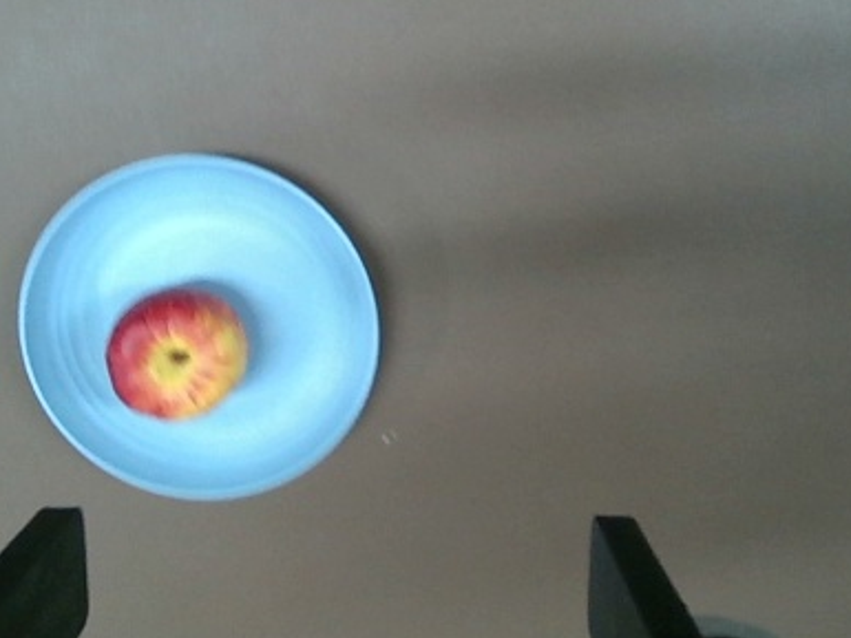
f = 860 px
### How far off is the blue plate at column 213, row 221 from the hand's fingertips?
a) 341 mm
b) 638 mm
c) 1194 mm
a

### Quick one: is the apple at column 177, row 352 leftward of the tool tip?
a) No
b) Yes
b

### How far back from the lens is the apple at column 177, row 352?
a) 726 mm
b) 440 mm
b

